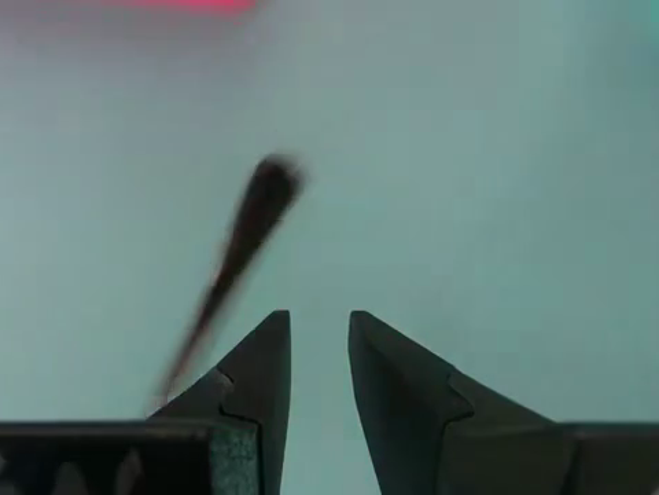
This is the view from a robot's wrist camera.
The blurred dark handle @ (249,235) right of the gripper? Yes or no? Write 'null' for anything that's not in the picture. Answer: no
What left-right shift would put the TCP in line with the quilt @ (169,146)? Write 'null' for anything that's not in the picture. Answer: null
